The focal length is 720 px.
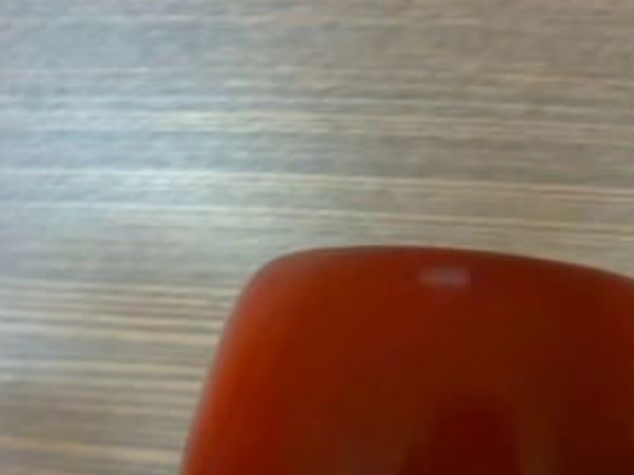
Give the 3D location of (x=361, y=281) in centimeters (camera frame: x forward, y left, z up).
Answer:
(7.6, -0.5, -0.5)

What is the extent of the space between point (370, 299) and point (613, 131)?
14.9cm

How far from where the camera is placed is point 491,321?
7.0 centimetres

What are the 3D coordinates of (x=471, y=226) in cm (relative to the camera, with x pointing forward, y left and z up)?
(22.4, -5.0, 0.3)

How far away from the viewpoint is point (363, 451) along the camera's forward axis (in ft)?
0.223

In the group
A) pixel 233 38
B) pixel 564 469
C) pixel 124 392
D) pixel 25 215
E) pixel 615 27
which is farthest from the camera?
pixel 124 392

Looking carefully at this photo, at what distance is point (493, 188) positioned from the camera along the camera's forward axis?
0.703 ft

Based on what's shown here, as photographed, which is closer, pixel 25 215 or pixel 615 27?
pixel 615 27

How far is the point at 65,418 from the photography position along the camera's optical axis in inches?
12.81

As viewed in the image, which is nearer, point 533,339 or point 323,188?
point 533,339

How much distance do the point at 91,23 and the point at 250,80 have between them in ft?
0.151

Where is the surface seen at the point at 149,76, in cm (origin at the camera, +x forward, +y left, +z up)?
(22.0, 4.7, 4.6)

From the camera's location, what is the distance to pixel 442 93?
20.1 centimetres

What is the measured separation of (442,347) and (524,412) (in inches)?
0.39

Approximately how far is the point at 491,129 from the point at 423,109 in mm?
21

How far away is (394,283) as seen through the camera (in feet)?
0.243

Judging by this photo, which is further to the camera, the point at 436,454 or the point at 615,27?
the point at 615,27

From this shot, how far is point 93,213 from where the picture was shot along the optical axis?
25.5cm

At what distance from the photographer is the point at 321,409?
7.1 cm

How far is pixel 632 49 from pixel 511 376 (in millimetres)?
146

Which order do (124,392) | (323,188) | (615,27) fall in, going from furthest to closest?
(124,392) → (323,188) → (615,27)

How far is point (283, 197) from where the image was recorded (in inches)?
9.19

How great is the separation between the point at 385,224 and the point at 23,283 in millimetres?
139
